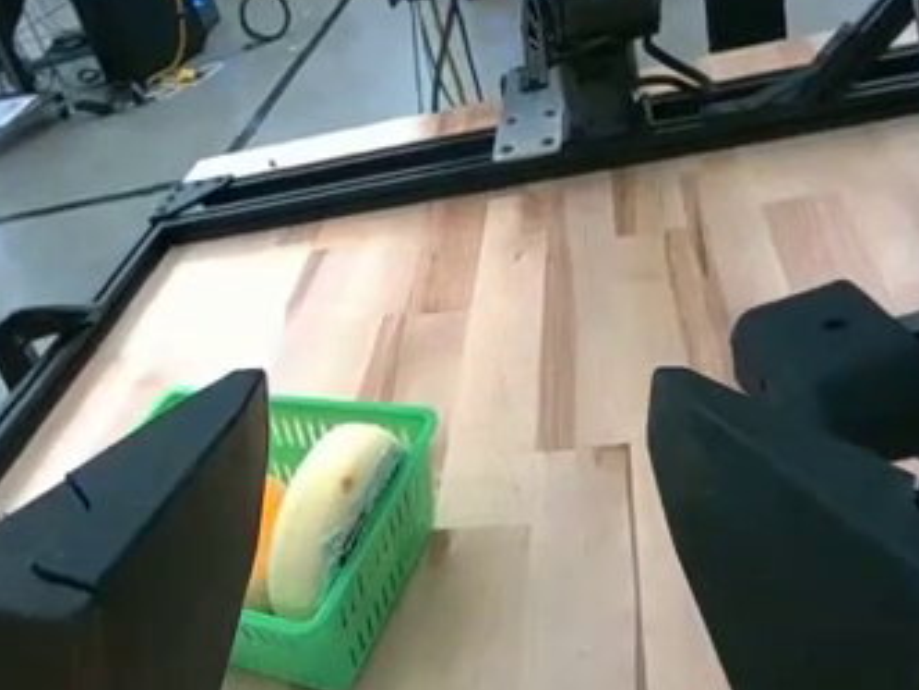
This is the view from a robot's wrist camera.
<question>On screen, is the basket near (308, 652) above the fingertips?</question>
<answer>Nope.</answer>
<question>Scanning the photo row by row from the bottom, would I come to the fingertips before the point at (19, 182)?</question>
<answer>Yep.</answer>
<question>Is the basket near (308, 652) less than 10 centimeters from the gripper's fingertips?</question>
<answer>Nope.</answer>
